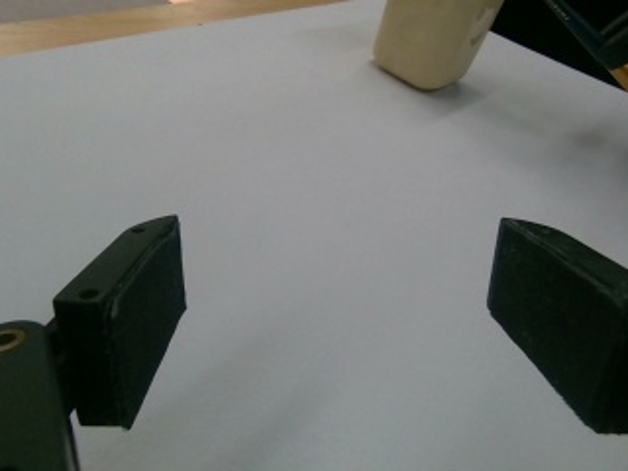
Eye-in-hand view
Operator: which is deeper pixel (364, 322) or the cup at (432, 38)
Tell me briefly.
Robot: The cup at (432, 38) lies farther out.
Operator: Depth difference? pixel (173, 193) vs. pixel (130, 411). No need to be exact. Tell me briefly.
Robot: 171 mm, approximately.
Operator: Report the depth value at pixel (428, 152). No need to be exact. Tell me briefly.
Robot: Estimated at 342 mm.
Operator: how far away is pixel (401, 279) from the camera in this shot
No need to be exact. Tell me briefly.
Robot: That's 238 mm.
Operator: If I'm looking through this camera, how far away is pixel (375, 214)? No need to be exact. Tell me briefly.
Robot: 272 mm, roughly.
